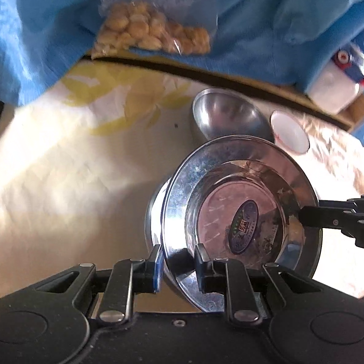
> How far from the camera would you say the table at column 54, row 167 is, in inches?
Depth: 9.0 inches.
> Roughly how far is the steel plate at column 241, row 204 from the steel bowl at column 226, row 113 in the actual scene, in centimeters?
They're about 17.2 centimeters apart.
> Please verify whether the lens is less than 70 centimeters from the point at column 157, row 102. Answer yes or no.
Yes
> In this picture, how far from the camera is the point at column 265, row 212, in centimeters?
The depth is 19.5 centimeters.
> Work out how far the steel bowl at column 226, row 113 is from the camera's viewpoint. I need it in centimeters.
I'd estimate 31.6 centimeters.
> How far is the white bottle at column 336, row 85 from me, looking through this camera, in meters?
Estimated at 0.328 meters.
